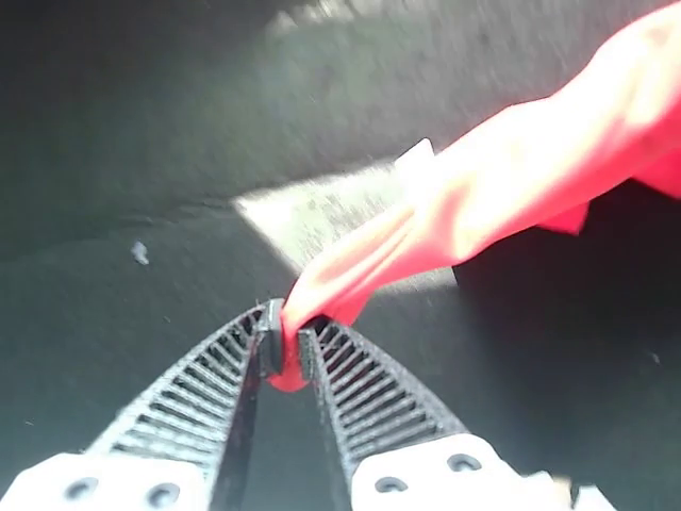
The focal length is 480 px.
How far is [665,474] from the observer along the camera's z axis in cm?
26.9

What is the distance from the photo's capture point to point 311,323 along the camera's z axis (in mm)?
135

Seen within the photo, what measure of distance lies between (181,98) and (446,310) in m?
0.245

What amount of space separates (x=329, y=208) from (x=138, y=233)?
0.148m

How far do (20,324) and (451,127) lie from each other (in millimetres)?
361

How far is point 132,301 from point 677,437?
35.8 cm

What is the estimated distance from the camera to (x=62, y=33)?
1.314 ft

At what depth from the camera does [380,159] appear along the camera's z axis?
1.041 feet

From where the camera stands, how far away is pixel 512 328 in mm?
291

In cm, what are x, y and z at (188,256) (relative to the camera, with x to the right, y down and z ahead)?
(-10.1, 0.6, 34.9)

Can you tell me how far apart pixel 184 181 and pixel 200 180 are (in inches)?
0.52

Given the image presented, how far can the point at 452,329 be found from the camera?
0.985 feet

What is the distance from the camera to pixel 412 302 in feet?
1.007

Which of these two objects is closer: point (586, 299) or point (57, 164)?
point (586, 299)

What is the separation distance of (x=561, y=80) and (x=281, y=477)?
0.309 metres

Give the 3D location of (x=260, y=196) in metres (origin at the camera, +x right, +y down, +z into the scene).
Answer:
(-0.048, -0.036, 0.338)

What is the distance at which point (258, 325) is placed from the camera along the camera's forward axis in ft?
0.427

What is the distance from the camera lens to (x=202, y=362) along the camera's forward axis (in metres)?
0.109

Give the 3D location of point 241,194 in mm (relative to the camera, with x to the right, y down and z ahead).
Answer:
(-62, -38, 342)
